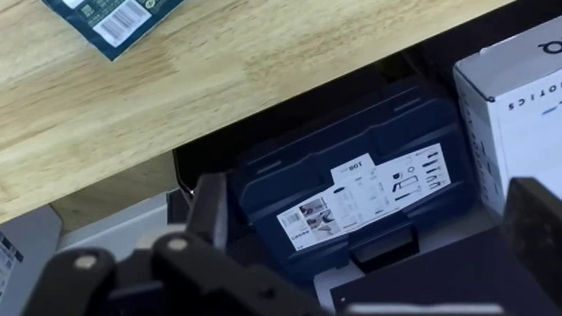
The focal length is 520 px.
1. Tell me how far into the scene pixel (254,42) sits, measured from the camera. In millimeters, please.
447
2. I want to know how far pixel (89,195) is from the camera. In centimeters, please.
138.2
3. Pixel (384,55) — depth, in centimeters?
47.7
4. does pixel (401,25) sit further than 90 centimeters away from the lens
No.
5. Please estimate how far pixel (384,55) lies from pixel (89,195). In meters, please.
1.109
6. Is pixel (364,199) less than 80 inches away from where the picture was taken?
Yes.
